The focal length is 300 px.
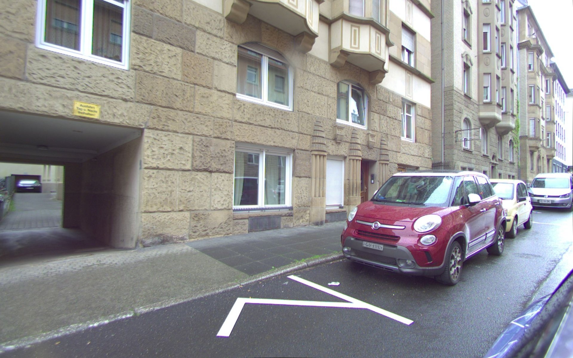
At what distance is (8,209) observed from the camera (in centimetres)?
1643

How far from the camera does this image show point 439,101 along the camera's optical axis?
17.2 metres

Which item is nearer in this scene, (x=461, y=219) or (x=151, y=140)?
(x=461, y=219)

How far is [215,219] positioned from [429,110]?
12.1 m

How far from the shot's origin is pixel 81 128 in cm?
618

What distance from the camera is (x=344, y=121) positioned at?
10.3m

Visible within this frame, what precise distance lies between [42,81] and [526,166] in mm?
37274

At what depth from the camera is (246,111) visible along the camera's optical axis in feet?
24.3

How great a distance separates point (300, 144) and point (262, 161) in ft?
4.41

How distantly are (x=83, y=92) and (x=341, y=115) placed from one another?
798 cm

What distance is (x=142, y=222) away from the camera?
5811 mm

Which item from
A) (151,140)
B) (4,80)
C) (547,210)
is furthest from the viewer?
(547,210)

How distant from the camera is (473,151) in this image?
1830 cm

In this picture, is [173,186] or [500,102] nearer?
[173,186]

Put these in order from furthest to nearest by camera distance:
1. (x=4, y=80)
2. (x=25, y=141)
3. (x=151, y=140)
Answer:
(x=25, y=141) → (x=151, y=140) → (x=4, y=80)

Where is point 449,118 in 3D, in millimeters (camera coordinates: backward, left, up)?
(-16797, -9470, 3103)

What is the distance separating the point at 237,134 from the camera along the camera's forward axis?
7245 millimetres

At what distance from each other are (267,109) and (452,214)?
5090 mm

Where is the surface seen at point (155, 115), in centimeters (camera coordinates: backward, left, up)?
(-598, 256, 118)

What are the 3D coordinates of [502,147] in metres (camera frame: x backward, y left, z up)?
(-23.37, -17.30, 2.13)

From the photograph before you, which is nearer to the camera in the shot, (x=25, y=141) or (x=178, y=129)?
(x=178, y=129)

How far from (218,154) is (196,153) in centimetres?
53

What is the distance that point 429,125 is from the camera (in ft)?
47.0
